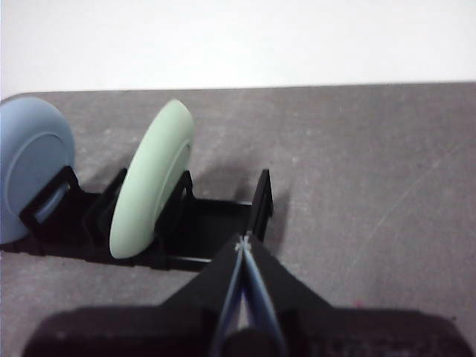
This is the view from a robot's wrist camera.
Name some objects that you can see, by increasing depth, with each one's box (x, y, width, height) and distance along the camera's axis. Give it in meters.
- green plate: [109, 100, 85, 159]; 0.328 m
- blue plate: [0, 97, 74, 147]; 0.425 m

